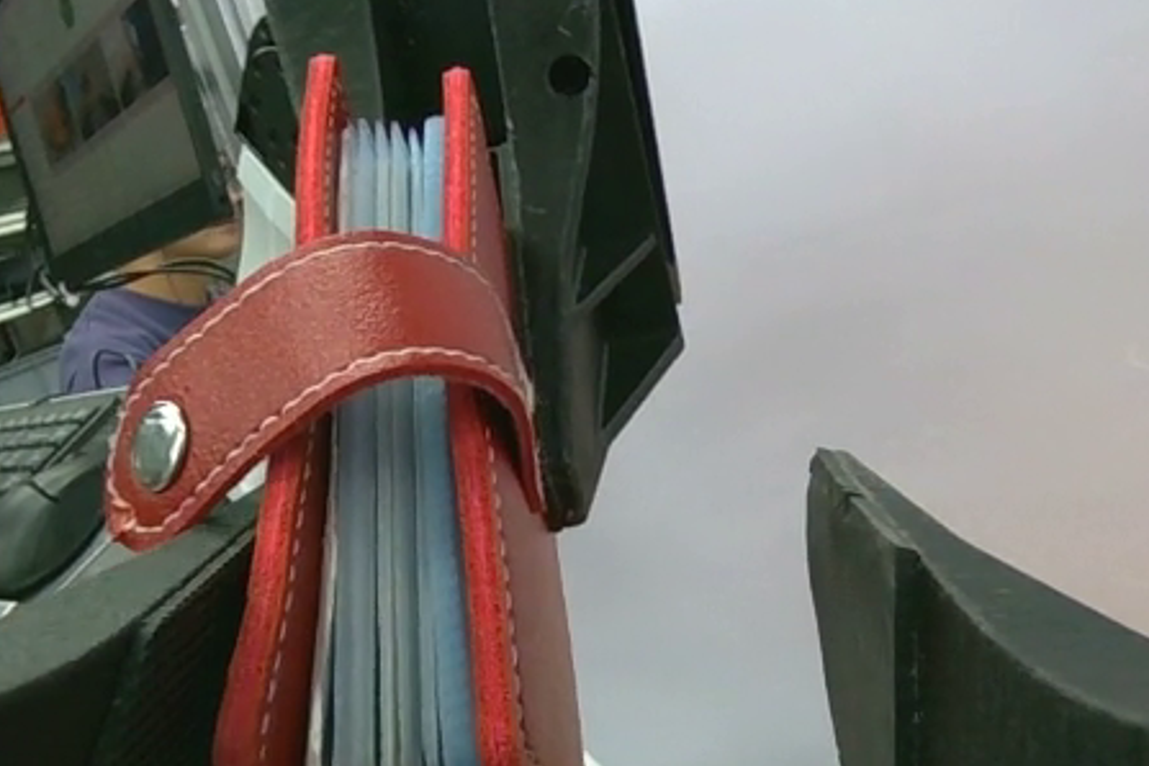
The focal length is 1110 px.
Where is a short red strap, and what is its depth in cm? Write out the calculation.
Position in the image: (374, 312)
Endpoints: (127, 402), (520, 361)
Apparent span = sqrt((520 - 127)**2 + (402 - 361)**2) = 395 px
True span ~ 4.2 cm
Distance from the camera = focal length * true span / apparent span = 1110 * 4.2 / 395 = 11.8 cm
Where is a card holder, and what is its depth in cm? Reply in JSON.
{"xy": [397, 749], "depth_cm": 10.4}
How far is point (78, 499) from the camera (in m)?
0.549
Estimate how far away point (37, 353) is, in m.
4.496
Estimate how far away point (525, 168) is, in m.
0.194
